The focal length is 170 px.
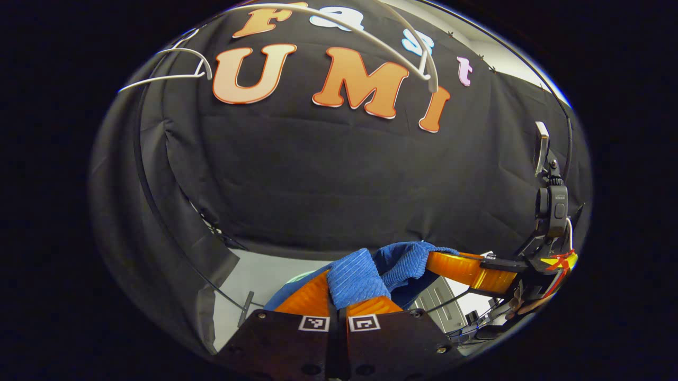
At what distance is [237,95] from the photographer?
40.3 cm

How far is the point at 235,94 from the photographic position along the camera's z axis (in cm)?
39.9

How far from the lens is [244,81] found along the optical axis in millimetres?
377

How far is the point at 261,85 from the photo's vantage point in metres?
0.406

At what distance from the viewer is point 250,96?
1.379 feet

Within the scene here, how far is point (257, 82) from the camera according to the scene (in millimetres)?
394
